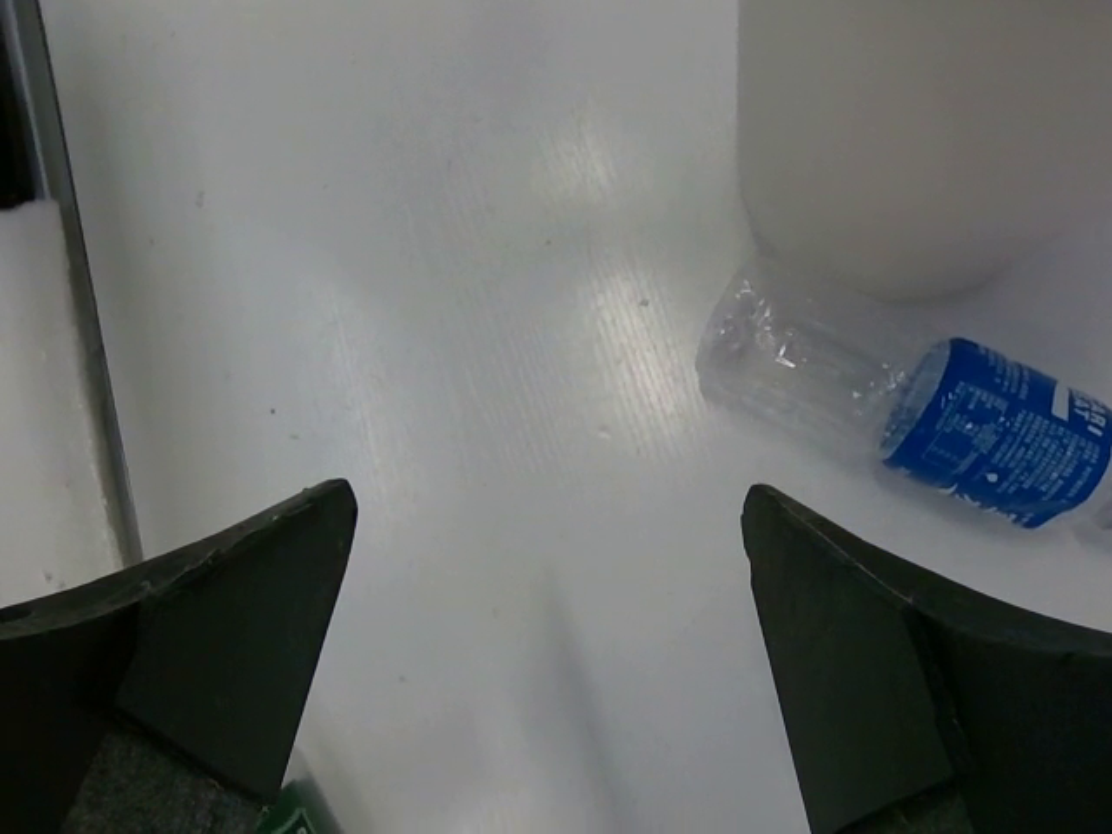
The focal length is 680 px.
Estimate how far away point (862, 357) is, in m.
0.338
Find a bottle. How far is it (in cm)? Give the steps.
Location: (836, 365)
Edges: (893, 468), (943, 339)
Size in pixels = √((943 - 893)² + (468 - 339)²) = 138 px
Real size ≈ 6.2 cm
Distance from the camera = focal length · real size / size in pixels = 680 · 6.2 / 138 = 30.6 cm
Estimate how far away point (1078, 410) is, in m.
0.266
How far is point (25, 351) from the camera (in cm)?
41.6
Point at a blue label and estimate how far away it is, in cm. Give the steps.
Location: (1005, 438)
Edges: (978, 504), (1038, 372)
Size in pixels = √((1038 - 978)² + (504 - 372)²) = 145 px
Real size ≈ 5.8 cm
Distance from the camera = focal length · real size / size in pixels = 680 · 5.8 / 145 = 27.2 cm
